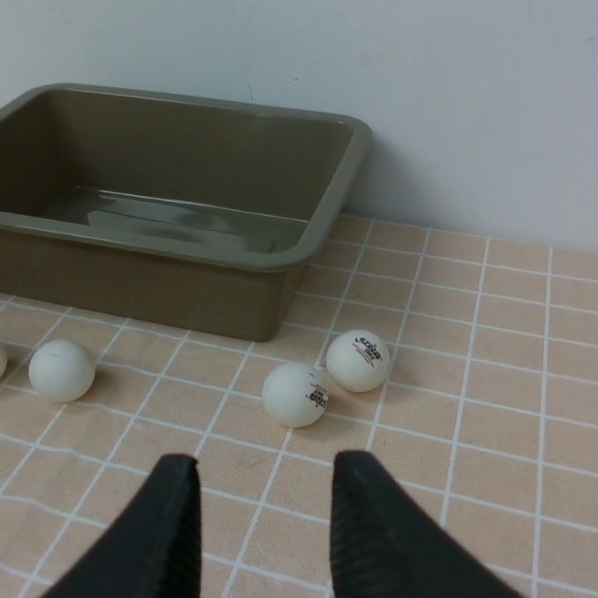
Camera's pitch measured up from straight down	54°
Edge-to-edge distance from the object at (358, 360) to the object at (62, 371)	14.9 centimetres
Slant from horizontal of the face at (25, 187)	81°
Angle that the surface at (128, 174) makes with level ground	87°
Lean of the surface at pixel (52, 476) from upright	90°
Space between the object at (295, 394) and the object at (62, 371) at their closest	11.1 centimetres
